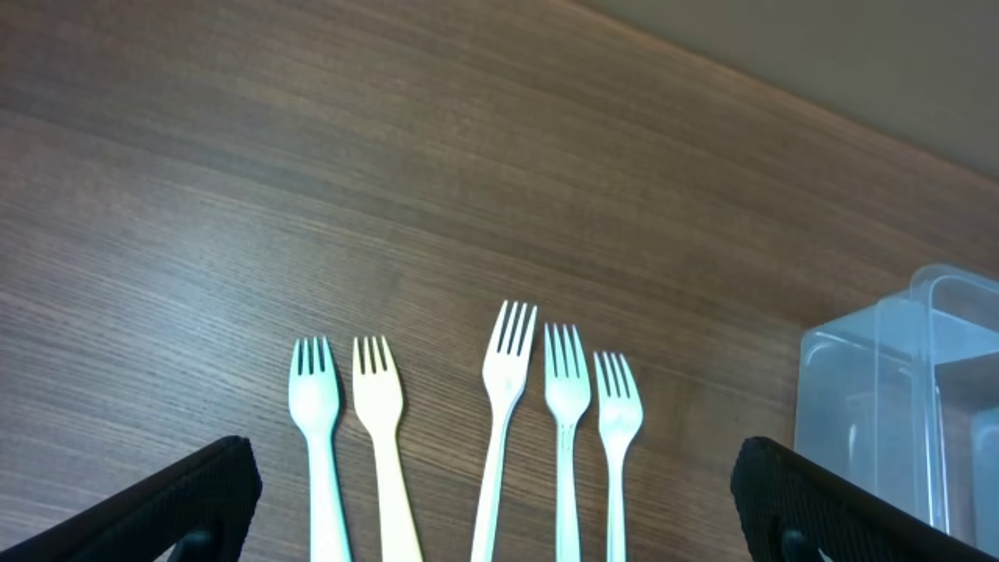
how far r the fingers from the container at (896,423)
Approximately 27.0 cm
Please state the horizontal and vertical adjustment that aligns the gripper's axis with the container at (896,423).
20.8 cm to the right; 10.9 cm down
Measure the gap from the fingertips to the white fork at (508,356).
Approximately 21.2 cm
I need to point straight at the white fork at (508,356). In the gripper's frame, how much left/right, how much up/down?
0.5 cm to the right; 10.3 cm down
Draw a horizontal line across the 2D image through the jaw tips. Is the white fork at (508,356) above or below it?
Above
